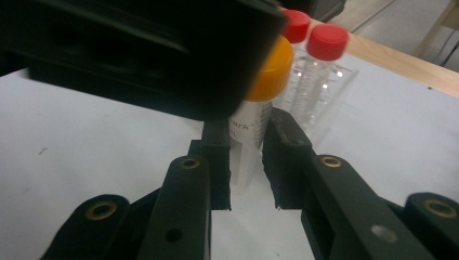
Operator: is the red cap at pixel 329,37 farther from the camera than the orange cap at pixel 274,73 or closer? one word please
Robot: farther
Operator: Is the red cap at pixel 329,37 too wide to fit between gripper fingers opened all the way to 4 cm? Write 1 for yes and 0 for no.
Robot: 0
